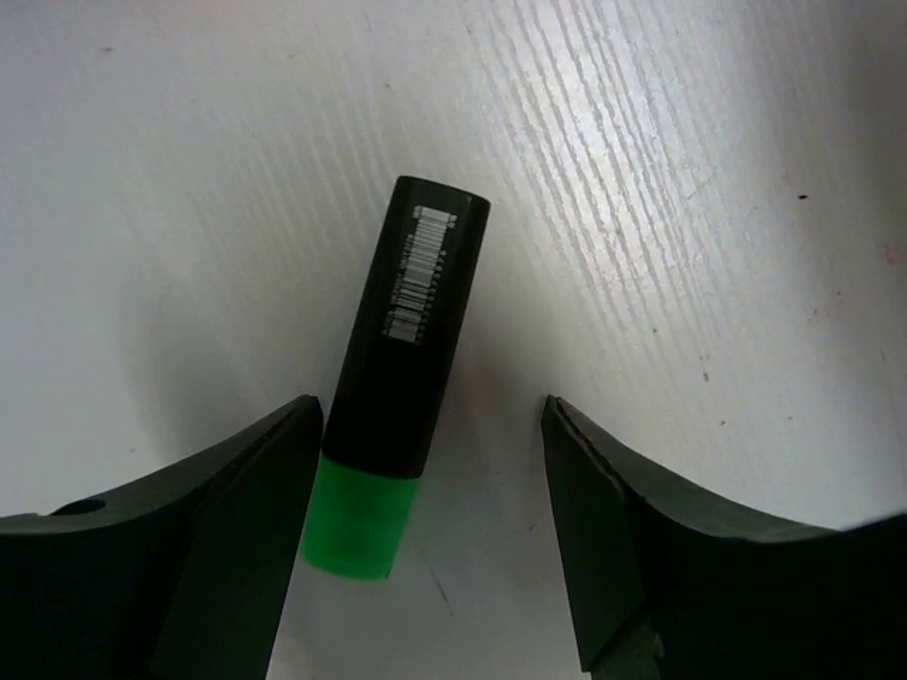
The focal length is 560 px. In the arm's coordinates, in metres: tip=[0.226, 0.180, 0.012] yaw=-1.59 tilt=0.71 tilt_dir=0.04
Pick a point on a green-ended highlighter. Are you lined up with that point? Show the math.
Green-ended highlighter: pixel (398, 371)
Going straight down, the gripper lands at: (430, 410)
Offset right in the picture: about -0.007 m
Offset up in the picture: about 0.013 m
Picture right, in the arm's axes = (cos(yaw), sin(yaw)) = (cos(-1.59), sin(-1.59)) = (-0.019, -1.000)
Picture up, in the arm's axes = (-sin(yaw), cos(yaw)) = (1.000, -0.019)
Move = offset right * picture right + offset up * picture up = -0.007 * (-0.019, -1.000) + 0.013 * (1.000, -0.019) = (0.013, 0.007) m
Goal = tip + move = (0.226, 0.180) + (0.013, 0.007) = (0.239, 0.187) m
Distance to move = sqrt(0.013^2 + 0.007^2) = 0.015 m
Lined up (within 0.02 m)? 0.015 < 0.02, so yes
